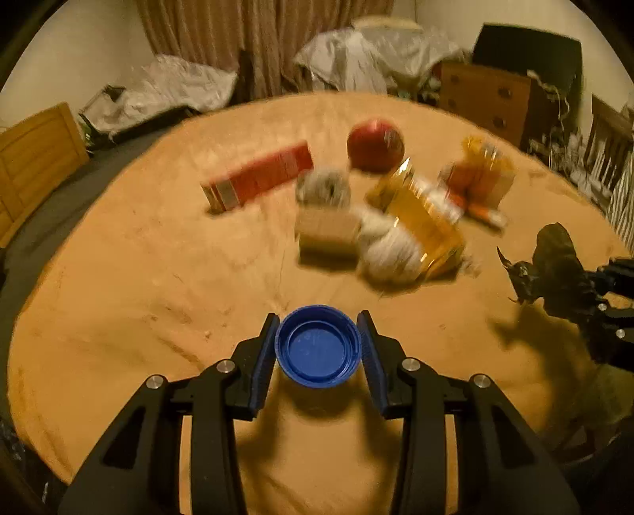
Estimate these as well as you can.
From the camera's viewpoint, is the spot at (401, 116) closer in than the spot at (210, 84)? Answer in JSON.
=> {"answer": true}
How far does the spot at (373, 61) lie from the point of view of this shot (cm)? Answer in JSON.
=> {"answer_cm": 135.4}
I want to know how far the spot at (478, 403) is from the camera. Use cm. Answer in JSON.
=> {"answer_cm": 5.0}
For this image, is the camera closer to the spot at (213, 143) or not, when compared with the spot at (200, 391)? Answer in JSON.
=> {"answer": false}
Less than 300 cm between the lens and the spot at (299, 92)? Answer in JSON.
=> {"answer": true}
